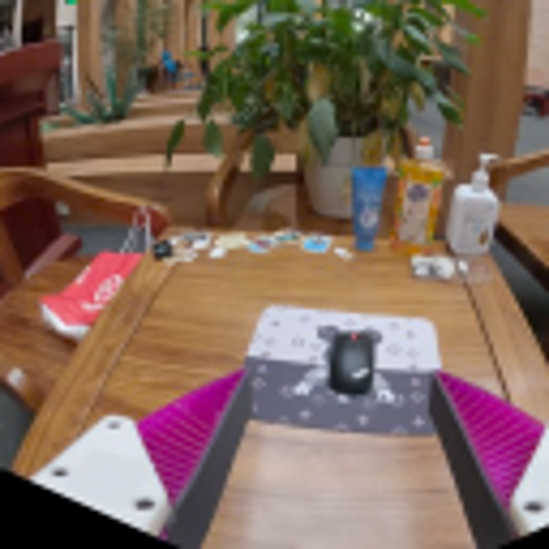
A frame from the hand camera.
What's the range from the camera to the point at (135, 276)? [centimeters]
65.9 centimeters
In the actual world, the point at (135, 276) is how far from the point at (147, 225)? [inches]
11.4 inches
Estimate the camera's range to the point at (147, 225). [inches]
35.9 inches
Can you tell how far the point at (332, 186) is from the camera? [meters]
1.081 meters
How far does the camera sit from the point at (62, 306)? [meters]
0.773 meters
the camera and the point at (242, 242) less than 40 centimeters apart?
No
